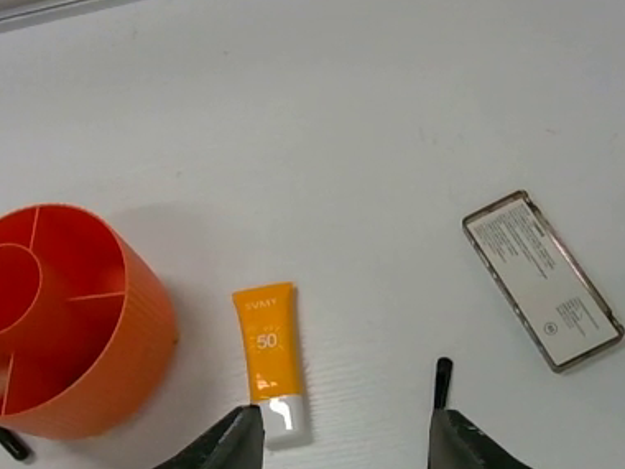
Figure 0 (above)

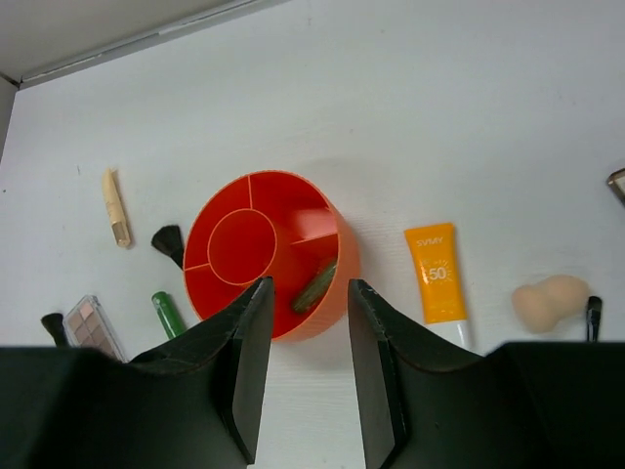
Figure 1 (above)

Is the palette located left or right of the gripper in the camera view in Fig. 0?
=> Right
